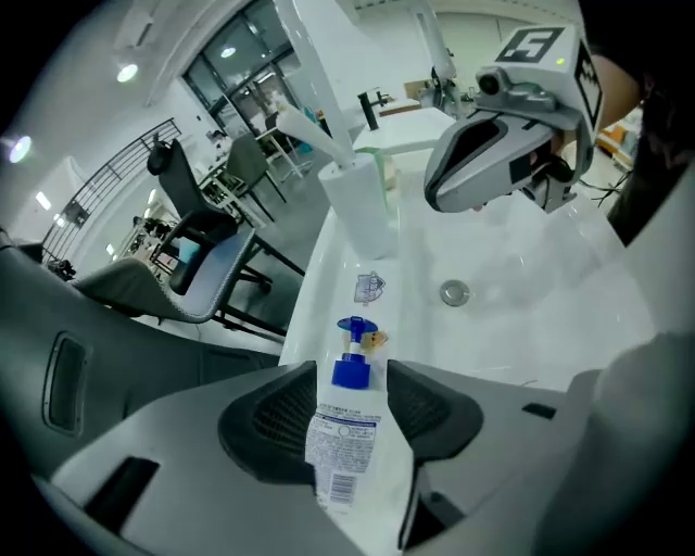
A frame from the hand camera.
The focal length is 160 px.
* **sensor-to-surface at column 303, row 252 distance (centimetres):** 110.0
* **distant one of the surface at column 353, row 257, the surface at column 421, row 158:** surface at column 421, row 158
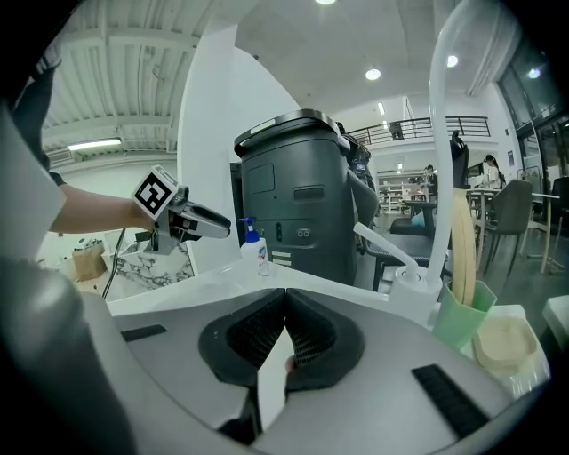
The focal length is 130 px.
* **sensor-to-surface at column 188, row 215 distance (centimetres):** 21.9
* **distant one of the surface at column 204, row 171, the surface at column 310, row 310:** surface at column 204, row 171
